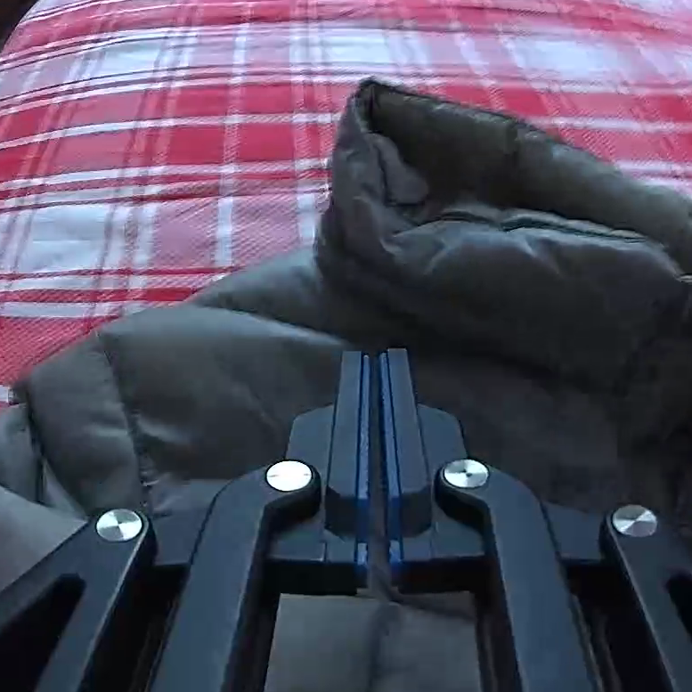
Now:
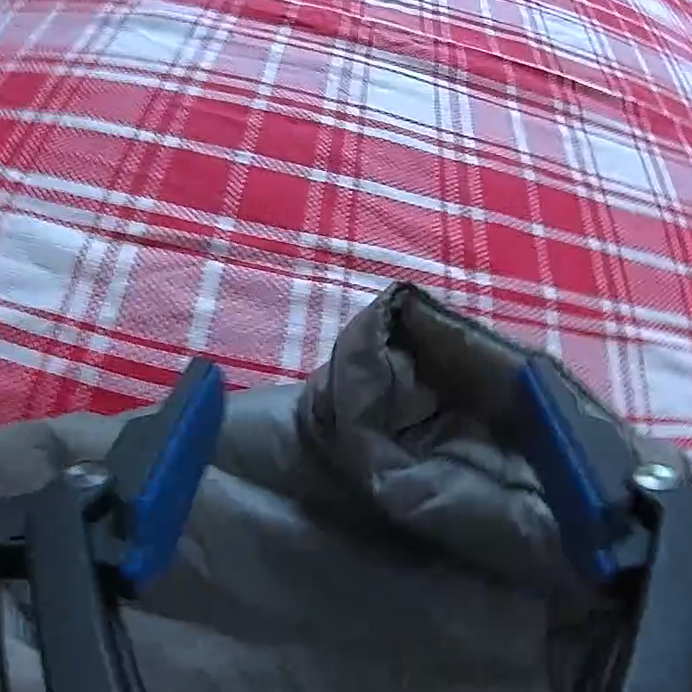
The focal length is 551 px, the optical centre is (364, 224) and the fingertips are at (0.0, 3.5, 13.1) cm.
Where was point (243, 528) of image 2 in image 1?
[283, 355]
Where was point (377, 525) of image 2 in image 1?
[409, 335]
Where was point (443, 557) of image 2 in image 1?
[481, 356]
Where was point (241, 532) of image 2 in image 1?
[282, 359]
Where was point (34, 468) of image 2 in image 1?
[90, 369]
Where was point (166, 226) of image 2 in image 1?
[177, 182]
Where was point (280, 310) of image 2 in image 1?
[291, 221]
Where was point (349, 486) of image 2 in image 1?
[373, 293]
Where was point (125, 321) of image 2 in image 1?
[157, 260]
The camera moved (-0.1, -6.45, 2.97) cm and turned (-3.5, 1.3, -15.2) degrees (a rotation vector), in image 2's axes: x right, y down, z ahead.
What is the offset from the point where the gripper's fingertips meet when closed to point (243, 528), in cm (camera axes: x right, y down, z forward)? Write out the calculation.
In image 1: (283, 355)
Lens distortion: too large to triangulate
Estimated depth ~ 14.1 cm
Right of the camera ~ -3.6 cm
Down from the camera ~ 8.9 cm
From the fingertips = (right, down, depth) - fingertips = (-3.6, 8.9, 14.1) - (0.0, 3.5, 13.1) = (-3.6, 5.4, 1.0) cm
Would closing now pinch that exact spot? no
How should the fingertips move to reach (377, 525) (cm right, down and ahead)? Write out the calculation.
In image 1: (409, 335)
Lens distortion: too large to triangulate
Estimated depth ~ 15.0 cm
Right of the camera ~ 0.4 cm
Down from the camera ~ 9.2 cm
From the fingertips = (right, down, depth) - fingertips = (0.4, 9.2, 15.0) - (0.0, 3.5, 13.1) = (0.4, 5.7, 1.9) cm
Would closing now pinch that exact spot? no
